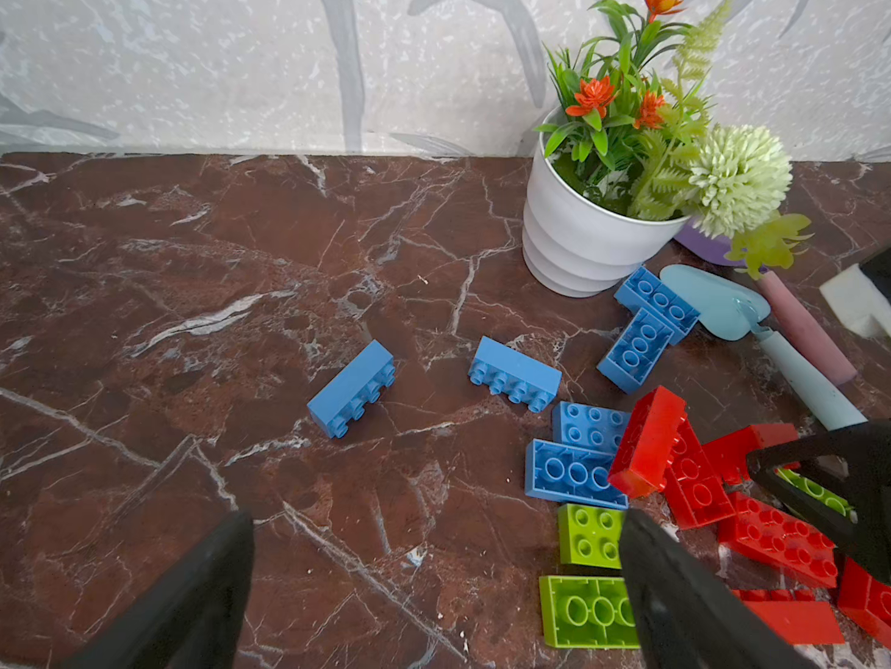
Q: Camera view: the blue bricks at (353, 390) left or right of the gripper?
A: left
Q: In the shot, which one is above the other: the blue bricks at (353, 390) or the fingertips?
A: the blue bricks at (353, 390)
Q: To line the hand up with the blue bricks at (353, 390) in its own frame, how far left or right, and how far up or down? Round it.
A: 5 centimeters left, 9 centimeters down
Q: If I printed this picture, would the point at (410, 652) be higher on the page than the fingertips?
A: no
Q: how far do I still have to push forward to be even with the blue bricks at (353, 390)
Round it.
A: about 16 centimeters
